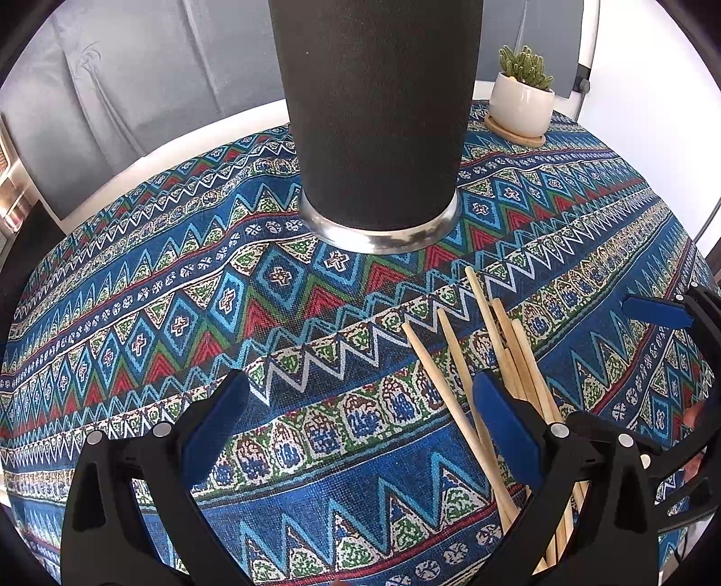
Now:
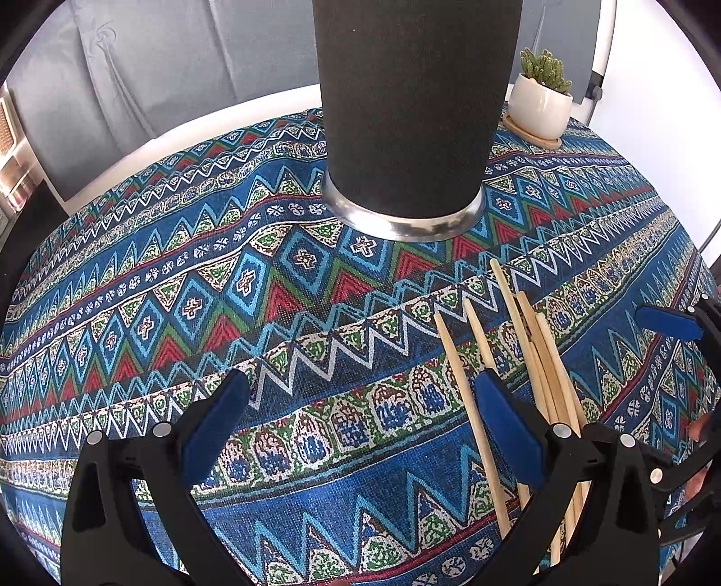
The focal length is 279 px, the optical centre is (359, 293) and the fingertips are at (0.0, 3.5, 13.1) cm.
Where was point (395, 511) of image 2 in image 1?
[366, 515]
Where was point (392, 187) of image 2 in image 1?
[364, 200]
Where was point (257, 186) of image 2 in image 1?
[237, 205]
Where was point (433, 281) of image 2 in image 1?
[403, 292]
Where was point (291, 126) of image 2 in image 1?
[271, 142]
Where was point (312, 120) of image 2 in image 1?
[292, 134]
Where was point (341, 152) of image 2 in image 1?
[311, 167]
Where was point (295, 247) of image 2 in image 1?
[271, 265]
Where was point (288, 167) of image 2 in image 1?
[266, 185]
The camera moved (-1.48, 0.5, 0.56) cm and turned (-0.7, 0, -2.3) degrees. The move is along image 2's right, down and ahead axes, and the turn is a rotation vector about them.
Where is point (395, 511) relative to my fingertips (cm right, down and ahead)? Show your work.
In image 1: (366, 515)
Lens distortion: too large to triangulate
Depth by eye ≈ 8.6 cm
Right of the camera ≈ 1.4 cm
Down from the camera ≈ 8.8 cm
Offset = (right, down, depth) − fingertips = (1.4, 8.8, 8.6) − (0.0, 3.5, 13.1) = (1.4, 5.3, -4.5) cm
Would closing now pinch that exact spot? no
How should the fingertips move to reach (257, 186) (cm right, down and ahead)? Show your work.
In image 1: (237, 205)
Lens distortion: too large to triangulate
Depth by eye ≈ 17.9 cm
Right of the camera ≈ -7.3 cm
Down from the camera ≈ -7.6 cm
Offset = (right, down, depth) − fingertips = (-7.3, -7.6, 17.9) − (0.0, 3.5, 13.1) = (-7.3, -11.1, 4.8) cm
Would closing now pinch that exact spot? no
